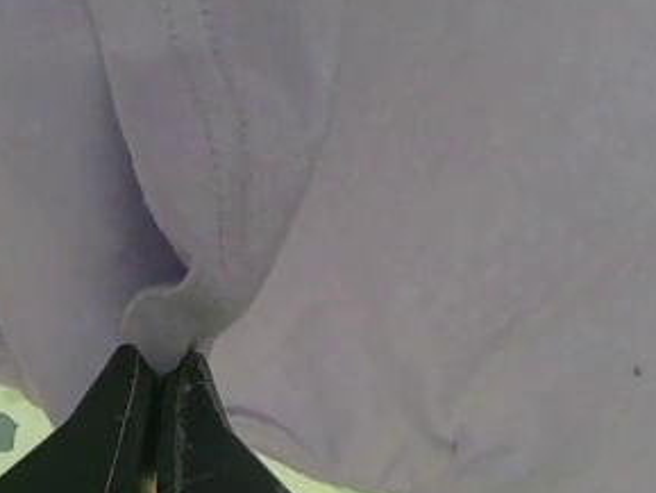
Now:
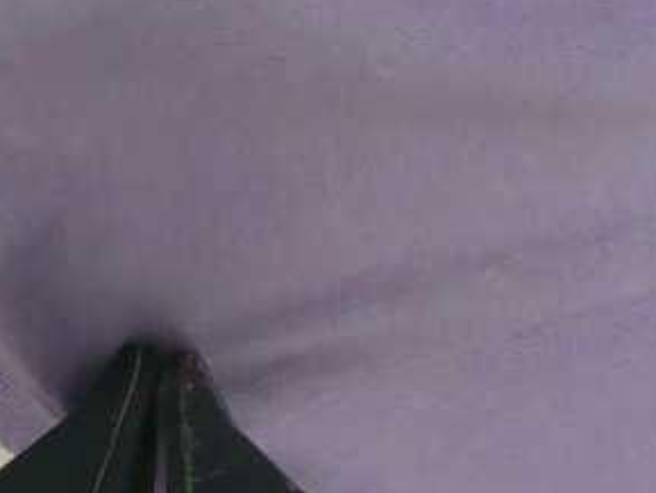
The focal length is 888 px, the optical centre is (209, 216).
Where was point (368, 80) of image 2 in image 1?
out of view
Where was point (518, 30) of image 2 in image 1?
out of view
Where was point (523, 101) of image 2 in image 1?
out of view
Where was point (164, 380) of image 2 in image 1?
on the gripper
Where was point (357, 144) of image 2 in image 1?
out of view
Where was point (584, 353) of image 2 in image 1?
out of view
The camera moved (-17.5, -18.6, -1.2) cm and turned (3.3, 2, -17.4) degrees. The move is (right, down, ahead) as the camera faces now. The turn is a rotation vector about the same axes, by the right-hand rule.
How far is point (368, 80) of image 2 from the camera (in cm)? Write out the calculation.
Match in image 1: out of view, so can't triangulate
Estimated depth ≈ 12.4 cm
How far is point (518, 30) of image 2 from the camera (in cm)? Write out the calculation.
Match in image 1: out of view, so can't triangulate
Estimated depth ≈ 12.2 cm
